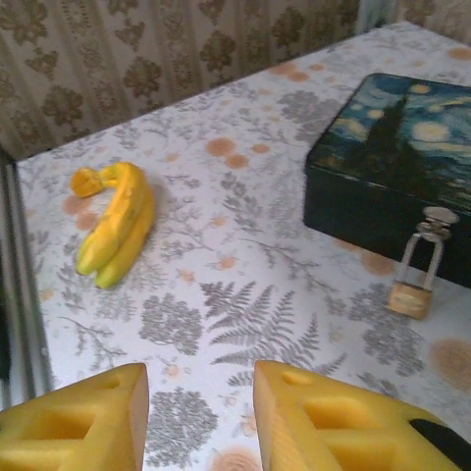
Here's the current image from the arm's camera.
To put the padlock dead centre, is aiming the camera a bit more to the right the correct fix? -> yes
Is a small rightward camera yaw a good way to centre the padlock? -> yes
Calling sorted(objects, key=lambda o: o.y) on pixel coordinates with y pointing down, which is first, the latch or the padlock? -> the latch
